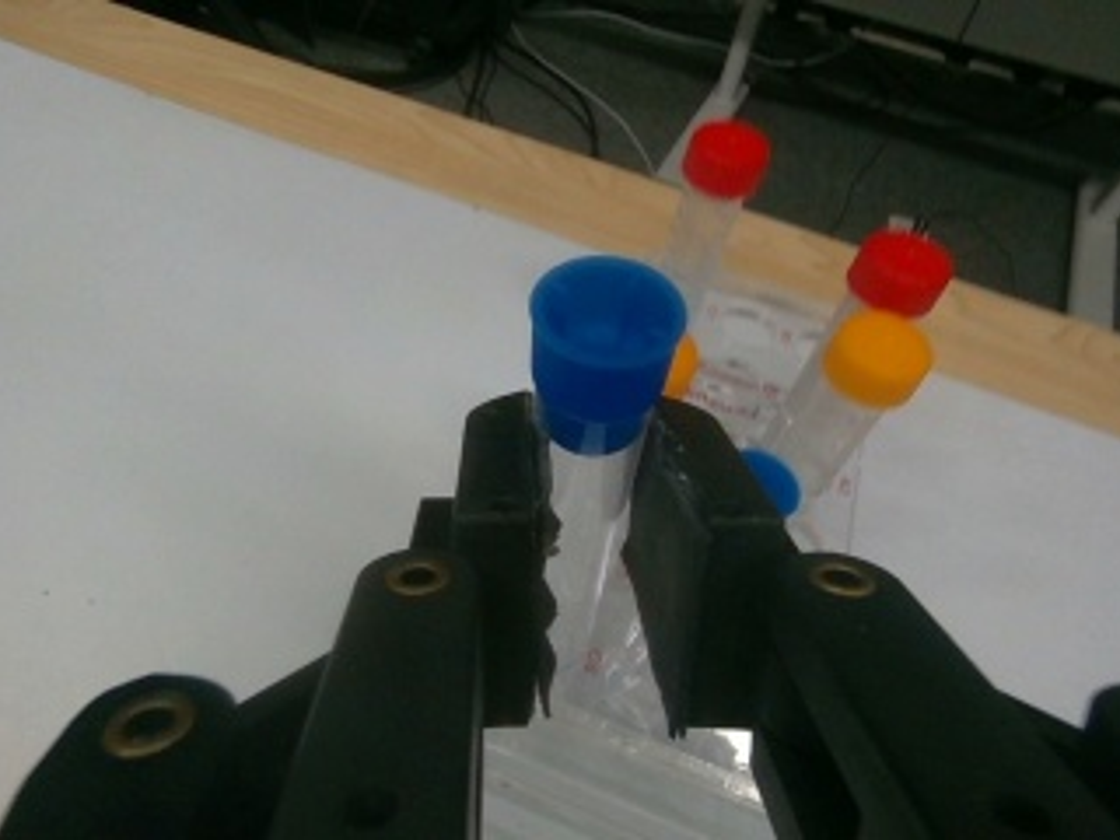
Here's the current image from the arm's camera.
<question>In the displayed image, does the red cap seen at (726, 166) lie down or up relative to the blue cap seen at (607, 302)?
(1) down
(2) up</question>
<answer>2</answer>
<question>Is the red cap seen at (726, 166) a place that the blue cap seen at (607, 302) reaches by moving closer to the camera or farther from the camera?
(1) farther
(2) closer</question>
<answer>1</answer>
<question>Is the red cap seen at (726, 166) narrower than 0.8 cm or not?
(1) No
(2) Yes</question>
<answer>1</answer>
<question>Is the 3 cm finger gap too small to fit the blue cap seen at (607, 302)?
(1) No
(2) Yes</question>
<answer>1</answer>
